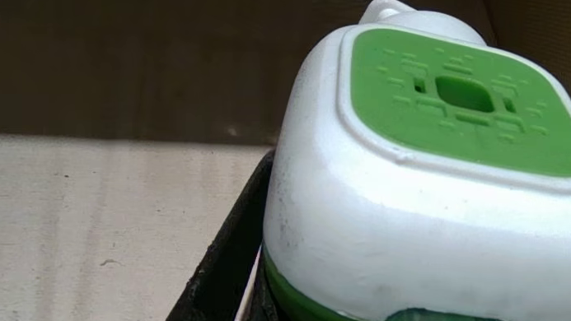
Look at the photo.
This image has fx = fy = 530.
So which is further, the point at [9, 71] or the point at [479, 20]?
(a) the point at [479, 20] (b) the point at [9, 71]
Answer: (a)
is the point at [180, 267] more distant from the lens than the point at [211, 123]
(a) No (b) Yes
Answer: (a)
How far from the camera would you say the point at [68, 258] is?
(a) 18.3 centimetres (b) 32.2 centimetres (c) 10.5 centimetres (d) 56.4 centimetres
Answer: (a)
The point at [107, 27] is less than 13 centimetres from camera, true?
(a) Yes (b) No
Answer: (b)
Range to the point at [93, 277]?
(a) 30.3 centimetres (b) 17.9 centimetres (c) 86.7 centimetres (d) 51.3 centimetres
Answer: (b)
